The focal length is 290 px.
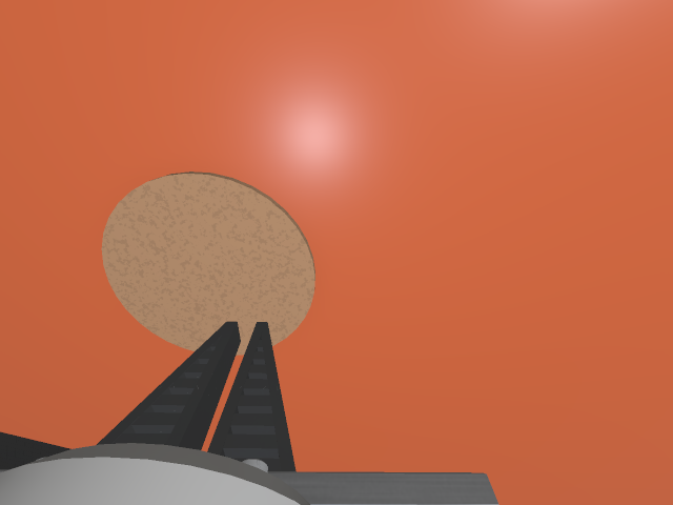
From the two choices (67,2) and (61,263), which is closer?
(67,2)

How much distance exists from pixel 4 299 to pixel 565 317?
0.29 meters

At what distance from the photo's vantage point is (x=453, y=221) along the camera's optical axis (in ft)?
0.44

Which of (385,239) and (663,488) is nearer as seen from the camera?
(385,239)

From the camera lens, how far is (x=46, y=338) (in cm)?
16.0

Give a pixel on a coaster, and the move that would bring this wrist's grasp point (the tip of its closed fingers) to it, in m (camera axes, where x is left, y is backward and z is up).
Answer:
(207, 259), offset (0.028, -0.030, 0.025)

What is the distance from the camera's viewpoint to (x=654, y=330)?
162 mm

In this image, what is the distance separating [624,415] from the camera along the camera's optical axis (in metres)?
0.19

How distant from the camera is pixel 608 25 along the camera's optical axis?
0.336 feet

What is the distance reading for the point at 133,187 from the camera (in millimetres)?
125

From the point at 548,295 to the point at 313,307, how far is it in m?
0.12

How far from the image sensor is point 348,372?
17.4 cm

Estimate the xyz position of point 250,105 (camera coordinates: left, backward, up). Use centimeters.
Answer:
(3.3, -11.2, 5.6)

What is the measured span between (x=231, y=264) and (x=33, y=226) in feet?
0.29

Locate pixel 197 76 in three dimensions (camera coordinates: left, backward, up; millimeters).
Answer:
(51, -108, 65)

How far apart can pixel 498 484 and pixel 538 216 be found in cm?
22.0

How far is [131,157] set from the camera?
0.12 meters
